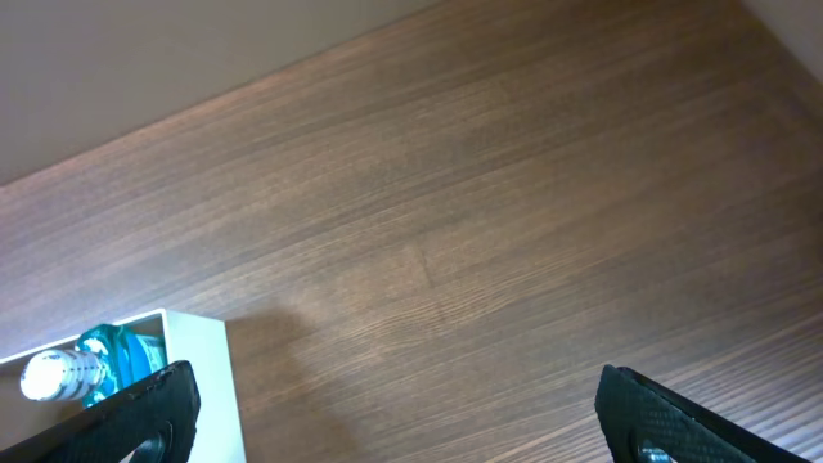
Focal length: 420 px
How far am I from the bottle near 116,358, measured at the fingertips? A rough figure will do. 31cm.
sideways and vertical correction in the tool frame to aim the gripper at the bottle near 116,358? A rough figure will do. 22cm to the left, 14cm down.
